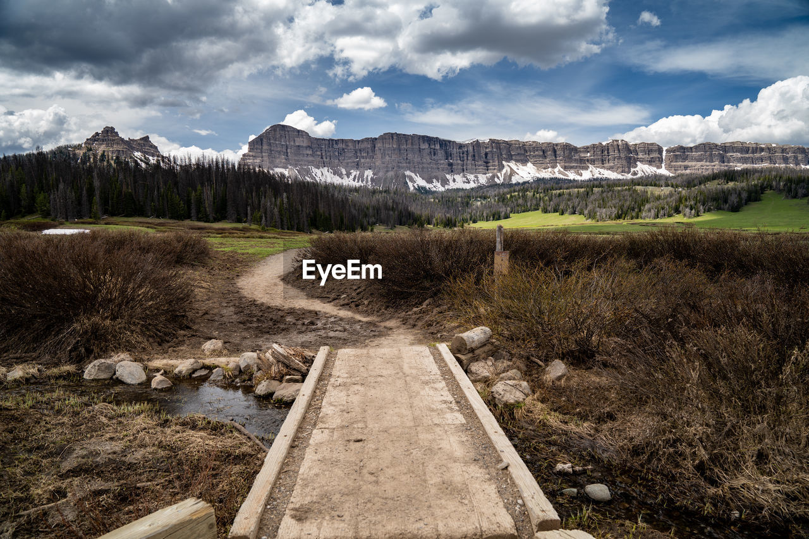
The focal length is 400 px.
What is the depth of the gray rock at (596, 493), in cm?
396.7
